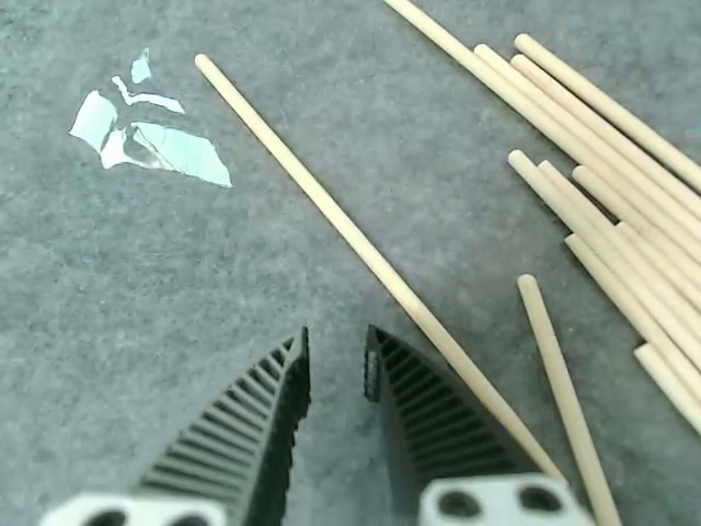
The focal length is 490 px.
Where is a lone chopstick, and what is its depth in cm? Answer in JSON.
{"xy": [362, 247], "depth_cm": 16.8}
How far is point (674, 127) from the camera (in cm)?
17.6
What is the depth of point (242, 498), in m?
0.077
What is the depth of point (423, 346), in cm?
15.9
